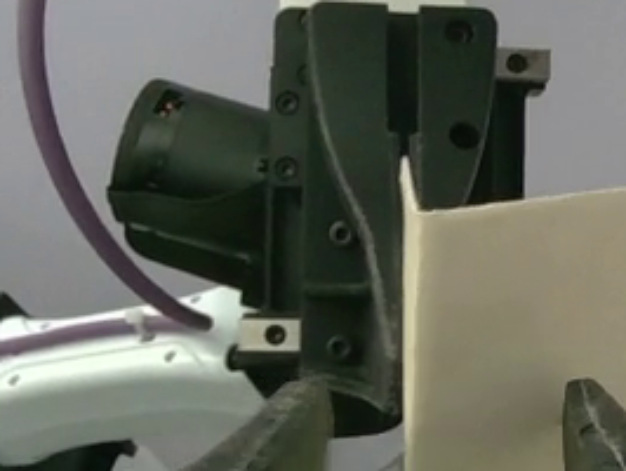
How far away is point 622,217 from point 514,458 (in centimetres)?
4.3

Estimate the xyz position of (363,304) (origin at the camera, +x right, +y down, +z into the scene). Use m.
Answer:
(0.014, 0.018, 0.244)

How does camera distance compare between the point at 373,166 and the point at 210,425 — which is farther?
the point at 210,425

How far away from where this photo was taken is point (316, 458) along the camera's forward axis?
0.481 ft

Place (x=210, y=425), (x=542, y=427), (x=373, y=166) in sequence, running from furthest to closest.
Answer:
1. (x=210, y=425)
2. (x=373, y=166)
3. (x=542, y=427)

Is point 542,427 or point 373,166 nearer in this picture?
point 542,427

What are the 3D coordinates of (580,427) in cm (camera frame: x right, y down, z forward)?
(3.7, 2.7, 12.3)

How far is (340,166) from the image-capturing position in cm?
22.4

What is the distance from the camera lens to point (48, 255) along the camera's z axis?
819 mm

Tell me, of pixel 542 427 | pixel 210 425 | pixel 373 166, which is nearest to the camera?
pixel 542 427

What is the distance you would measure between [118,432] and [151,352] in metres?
0.061

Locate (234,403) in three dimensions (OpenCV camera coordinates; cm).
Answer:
(-3.4, 7.6, 42.5)

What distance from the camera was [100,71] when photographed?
75.0 centimetres

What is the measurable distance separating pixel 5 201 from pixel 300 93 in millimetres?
591

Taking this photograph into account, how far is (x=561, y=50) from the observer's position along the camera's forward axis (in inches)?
29.86

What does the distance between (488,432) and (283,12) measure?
0.503 ft

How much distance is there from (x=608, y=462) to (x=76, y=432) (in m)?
0.409

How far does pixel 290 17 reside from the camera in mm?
261

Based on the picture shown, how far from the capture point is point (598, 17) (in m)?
0.747

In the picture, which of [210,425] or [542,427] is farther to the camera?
[210,425]

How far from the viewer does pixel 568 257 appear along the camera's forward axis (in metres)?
0.141

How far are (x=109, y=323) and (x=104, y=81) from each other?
1.118 ft

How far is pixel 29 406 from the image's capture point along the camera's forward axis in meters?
0.470
